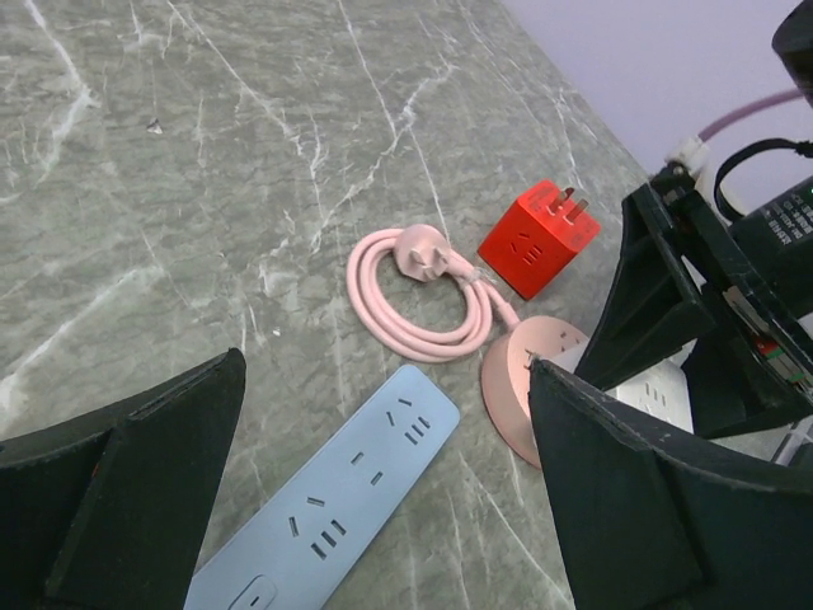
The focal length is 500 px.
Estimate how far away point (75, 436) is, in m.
0.084
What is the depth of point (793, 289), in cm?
22.6
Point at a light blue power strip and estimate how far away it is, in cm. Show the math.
Position in the image: (288, 558)
Edge pixels: (291, 479), (364, 550)
Size in pixels = √((364 − 291)² + (550 − 479)²) = 102 px
Real size ≈ 4.3 cm
Distance = focal length × real size ÷ size in pixels = 500 × 4.3 ÷ 102 = 21.1 cm
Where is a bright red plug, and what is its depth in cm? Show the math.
Position in the image: (546, 228)
Edge pixels: (499, 274), (573, 201)
Size in pixels = √((573 − 499)² + (274 − 201)²) = 104 px
Real size ≈ 8.0 cm
Distance = focal length × real size ÷ size in pixels = 500 × 8.0 ÷ 104 = 38.5 cm
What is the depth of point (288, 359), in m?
0.271
